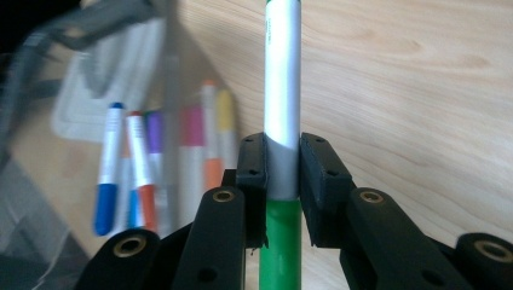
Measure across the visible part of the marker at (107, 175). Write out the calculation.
Physical size ≈ 13.4 cm
Edges: (102, 235), (115, 103)
Size in pixels = √((115 − 102)² + (235 − 103)²) = 133 px
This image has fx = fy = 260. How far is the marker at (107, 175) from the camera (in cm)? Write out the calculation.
Distance from the camera = focal length × physical size ÷ size in pixels = 260 × 13.4 ÷ 133 = 26.2 cm
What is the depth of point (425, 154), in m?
0.20
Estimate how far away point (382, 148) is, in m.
0.22
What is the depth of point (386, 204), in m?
0.07
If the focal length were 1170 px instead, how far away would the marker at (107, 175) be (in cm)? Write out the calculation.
Distance from the camera = focal length × physical size ÷ size in pixels = 1170 × 13.4 ÷ 133 = 117.9 cm
